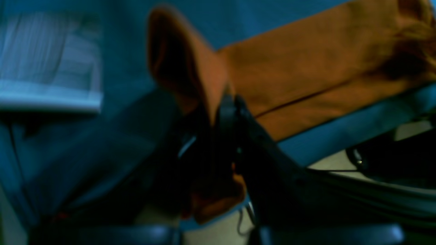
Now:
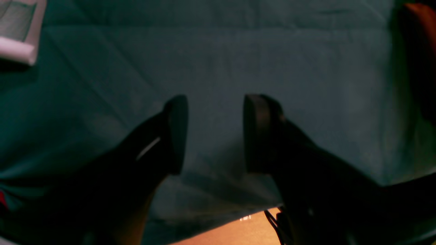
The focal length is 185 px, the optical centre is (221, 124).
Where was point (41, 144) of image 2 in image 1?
[113, 165]
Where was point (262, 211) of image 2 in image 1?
hidden
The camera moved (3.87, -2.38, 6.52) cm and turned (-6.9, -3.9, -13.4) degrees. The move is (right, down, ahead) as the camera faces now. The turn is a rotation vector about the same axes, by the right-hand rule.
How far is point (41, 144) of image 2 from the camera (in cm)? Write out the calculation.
Match in image 1: (113, 165)
Lens distortion: small
With the camera's turn undone = (113, 165) rotated by (6.9, 3.9, 13.4) degrees = (127, 118)
Parallax in x = 127 - 41 = 86 px
Pixels from centre = 127 - 221 = -94 px
Depth = (focal length × move right - pixels from centre × move ahead) / parallax = (185 × 3.87 - (-94) × 6.52) / 86 = (715.95 - (-612.88)) / 86 = 1328.83 / 86 = 15.5 cm
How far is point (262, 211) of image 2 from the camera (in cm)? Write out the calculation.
Match in image 1: hidden, so can't triangulate
Depth ≈ 18.6 cm
